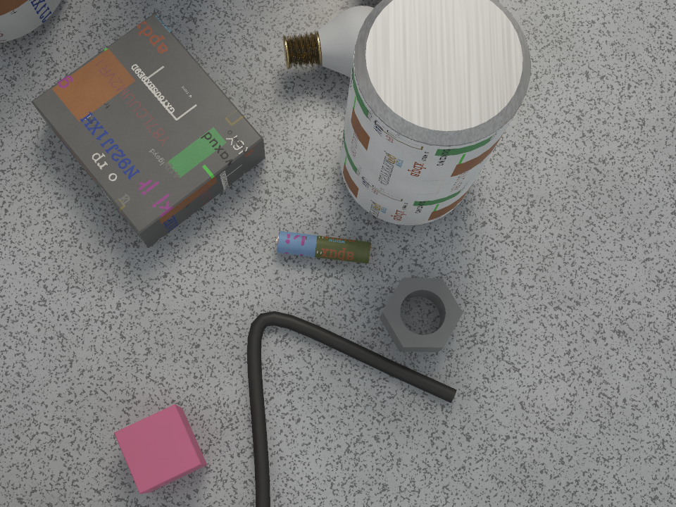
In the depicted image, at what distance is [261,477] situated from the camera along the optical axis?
0.418 m

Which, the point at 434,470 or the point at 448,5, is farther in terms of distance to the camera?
the point at 434,470

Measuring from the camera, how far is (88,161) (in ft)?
1.393

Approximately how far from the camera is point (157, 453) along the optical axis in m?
0.397

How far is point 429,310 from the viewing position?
445 mm

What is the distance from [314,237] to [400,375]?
7.6 centimetres

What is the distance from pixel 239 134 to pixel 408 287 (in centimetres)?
10.5

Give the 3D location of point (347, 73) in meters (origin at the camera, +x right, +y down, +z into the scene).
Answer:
(0.005, -0.087, 0.452)

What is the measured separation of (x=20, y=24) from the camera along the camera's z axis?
17.79 inches

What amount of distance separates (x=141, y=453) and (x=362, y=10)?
0.226 m

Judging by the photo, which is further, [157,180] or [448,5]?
[157,180]

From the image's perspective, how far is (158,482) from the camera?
1.294 ft

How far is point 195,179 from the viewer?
0.425 meters

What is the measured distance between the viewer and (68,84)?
432 millimetres

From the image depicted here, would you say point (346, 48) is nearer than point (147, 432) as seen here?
No

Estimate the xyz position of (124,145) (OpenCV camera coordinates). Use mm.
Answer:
(-98, -49, 427)

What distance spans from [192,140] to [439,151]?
0.441 feet
